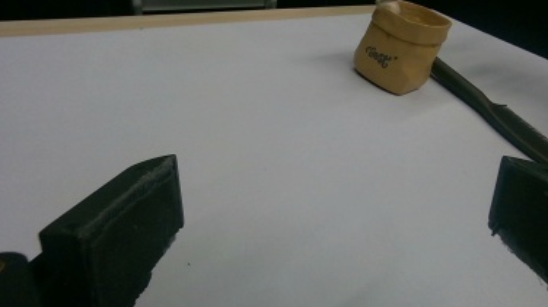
Of the comb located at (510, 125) and the tan pouch, how many sit further right in the photo than the tan pouch: one or none? one
Trimming a strip off just one side edge, which side, left or right, would you crop to cut out the comb but keep the tan pouch? right
Would the tan pouch have a bigger row number than the comb in an image array where row 0 is the top? no
